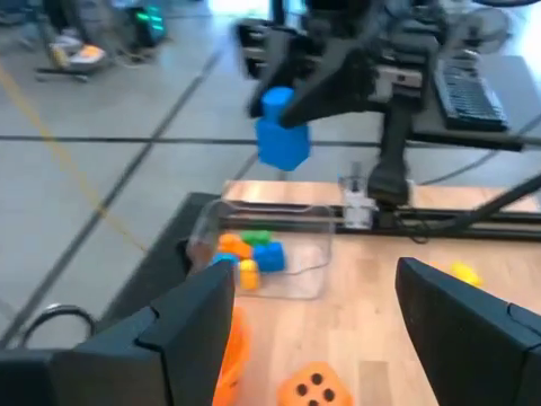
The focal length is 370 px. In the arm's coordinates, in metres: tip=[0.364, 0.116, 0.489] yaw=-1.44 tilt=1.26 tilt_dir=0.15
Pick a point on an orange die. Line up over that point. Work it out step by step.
Orange die: pixel (315, 387)
Going straight down, the gripper lands: below the picture
Error right in the picture ≈ 0.003 m
Error up in the picture ≈ 0.160 m
Picture right, in the arm's axes = (cos(yaw), sin(yaw)) = (cos(-1.44), sin(-1.44)) = (0.130, -0.991)
Picture up, in the arm's axes = (-sin(yaw), cos(yaw)) = (0.991, 0.130)
Move = error right × picture right + error up × picture up = 0.003 × (0.130, -0.991) + 0.160 × (0.991, 0.130) = (0.159, 0.018) m
Target = tip + move = (0.364, 0.116) + (0.159, 0.018) = (0.523, 0.134) m
Length of the move = √(0.159² + 0.018²) = 0.160 m
Lined up before the move (within 0.02 m)? 0.160 ≥ 0.02, so no
